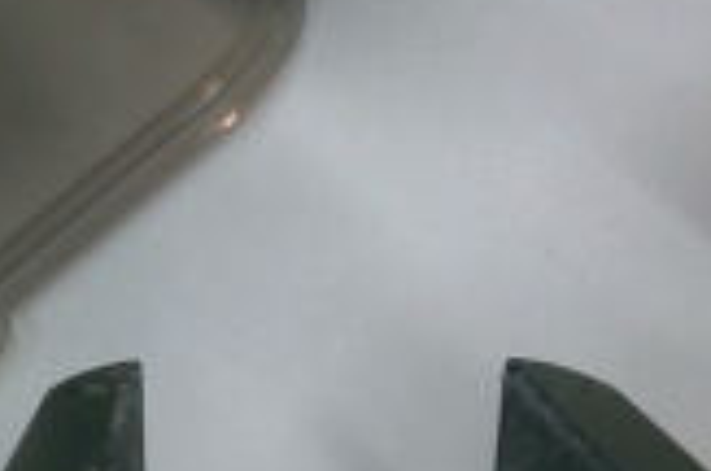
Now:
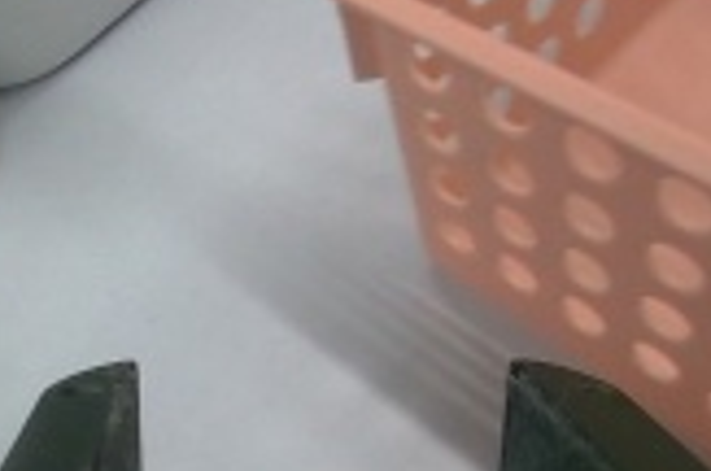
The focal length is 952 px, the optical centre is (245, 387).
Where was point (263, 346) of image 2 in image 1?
out of view
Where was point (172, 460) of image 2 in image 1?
hidden
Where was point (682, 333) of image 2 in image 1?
out of view
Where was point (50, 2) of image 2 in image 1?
out of view
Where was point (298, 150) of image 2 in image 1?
out of view
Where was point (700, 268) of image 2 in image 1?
out of view
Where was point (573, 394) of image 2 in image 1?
on the gripper
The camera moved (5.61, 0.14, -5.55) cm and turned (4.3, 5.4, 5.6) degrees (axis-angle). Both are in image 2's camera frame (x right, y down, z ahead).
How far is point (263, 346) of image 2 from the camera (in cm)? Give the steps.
Same point in image 1: out of view, so can't triangulate
Depth by eye ≈ 21.2 cm
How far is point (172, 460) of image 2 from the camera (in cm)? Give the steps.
Same point in image 1: hidden, so can't triangulate
Depth by eye ≈ 20.5 cm
